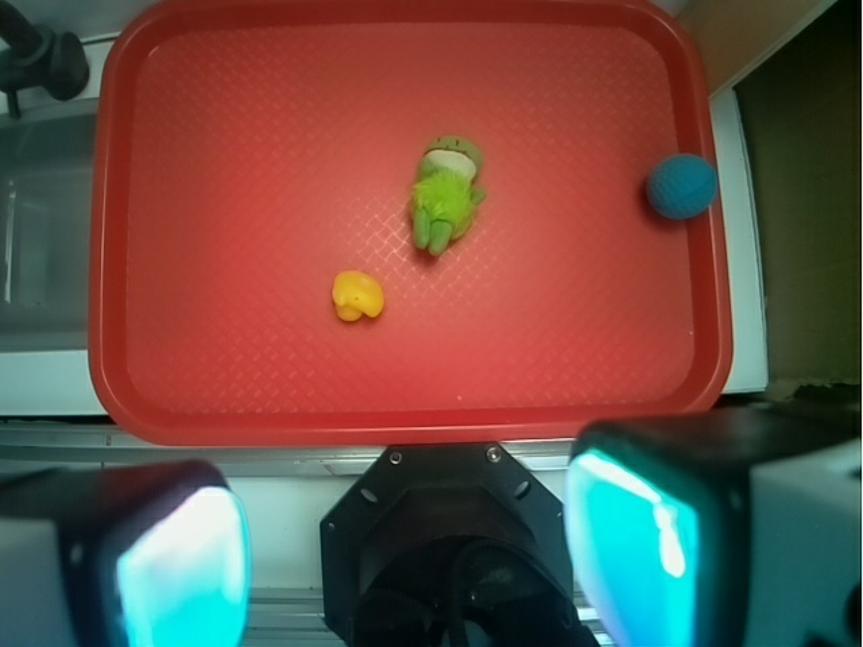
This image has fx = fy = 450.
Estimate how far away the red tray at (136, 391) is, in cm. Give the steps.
Real size: about 40.5 cm
Edge pixels: (92, 223), (720, 223)
Size in pixels = 720 - 92 = 628 px
Depth = focal length * real size / size in pixels = 450 * 40.5 / 628 = 29.0 cm
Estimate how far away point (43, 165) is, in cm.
28.7
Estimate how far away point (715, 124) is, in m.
0.302
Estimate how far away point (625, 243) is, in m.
0.291
